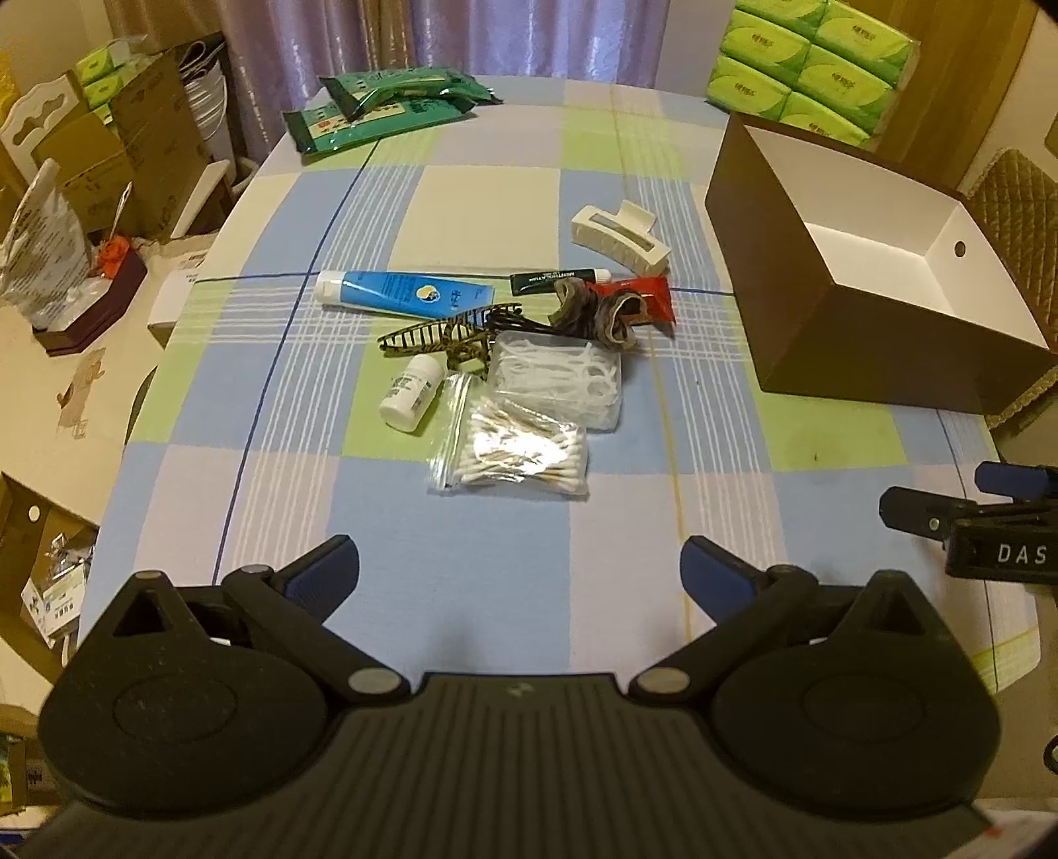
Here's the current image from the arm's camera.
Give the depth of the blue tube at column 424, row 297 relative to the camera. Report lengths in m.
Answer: 0.371 m.
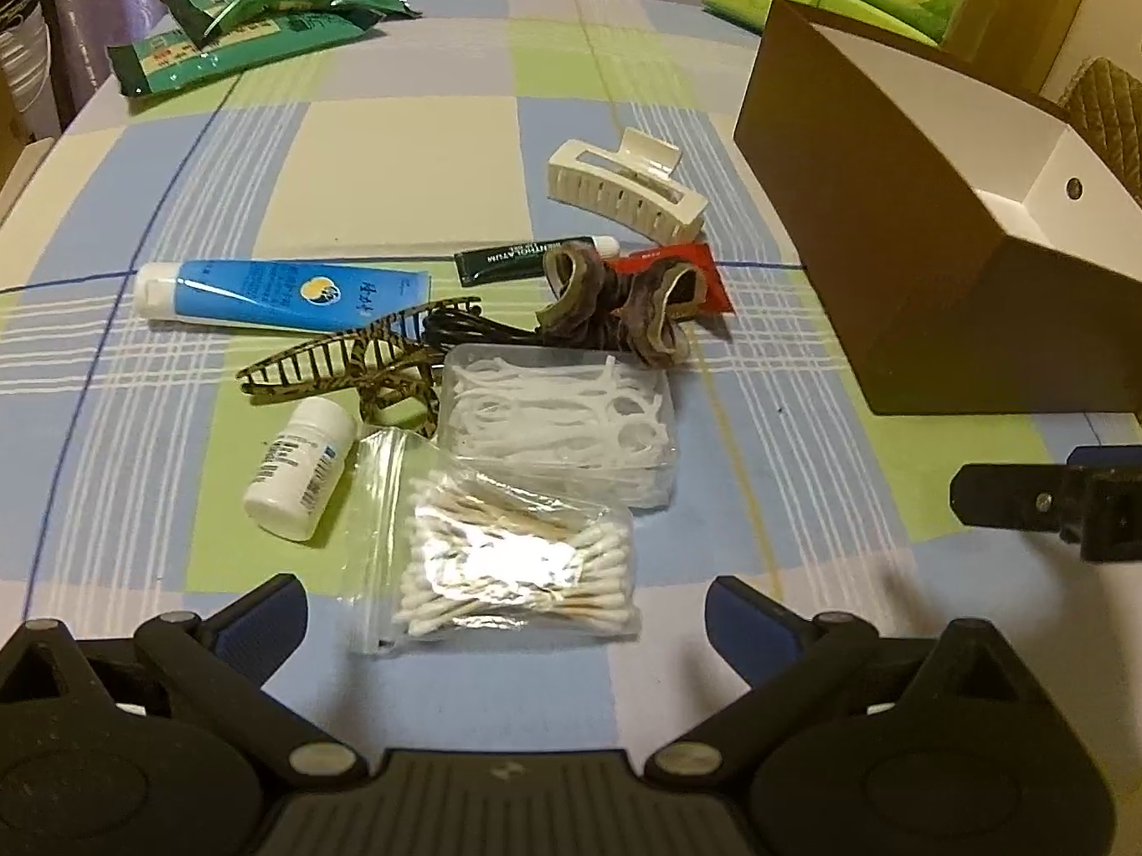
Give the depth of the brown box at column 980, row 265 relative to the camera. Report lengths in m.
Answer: 0.185 m.
